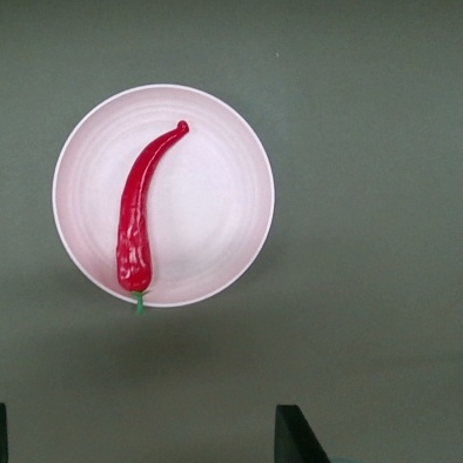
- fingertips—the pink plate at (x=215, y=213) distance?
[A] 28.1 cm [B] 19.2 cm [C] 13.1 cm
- [A] 28.1 cm
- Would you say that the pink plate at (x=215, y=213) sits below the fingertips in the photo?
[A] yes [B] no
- [B] no
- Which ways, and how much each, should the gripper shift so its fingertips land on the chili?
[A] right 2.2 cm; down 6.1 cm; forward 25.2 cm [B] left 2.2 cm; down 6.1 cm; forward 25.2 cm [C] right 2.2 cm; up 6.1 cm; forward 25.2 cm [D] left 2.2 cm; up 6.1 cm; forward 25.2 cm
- [D] left 2.2 cm; up 6.1 cm; forward 25.2 cm
